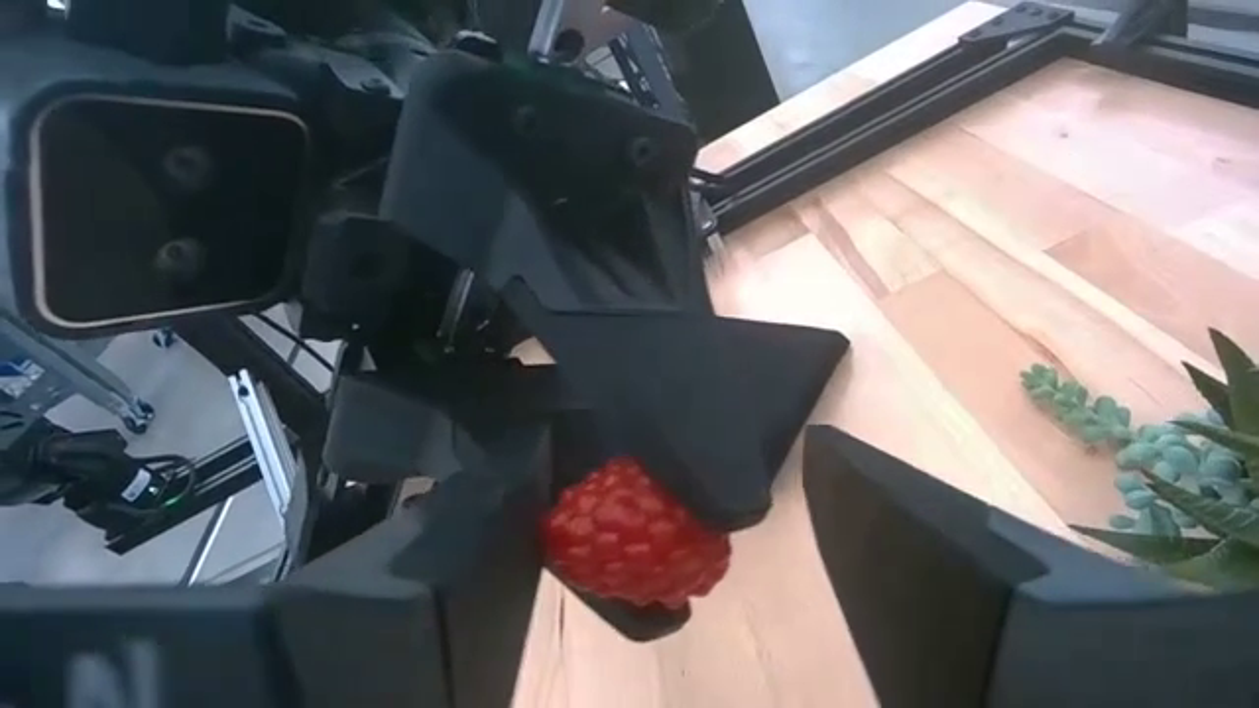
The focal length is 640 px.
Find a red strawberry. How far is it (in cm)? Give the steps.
Position in the image: (632, 549)
Opposite edges: (564, 491), (690, 595)
Span in pixels = √((690 - 564)² + (595 - 491)²) = 163 px
True span ≈ 2.4 cm
Depth = focal length · true span / span in pixels = 640 · 2.4 / 163 = 9.4 cm
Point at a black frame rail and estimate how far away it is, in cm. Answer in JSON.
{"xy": [1033, 36], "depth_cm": 49.0}
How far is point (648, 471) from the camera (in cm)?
9.5
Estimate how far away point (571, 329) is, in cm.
10.0
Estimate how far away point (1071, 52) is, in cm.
47.5
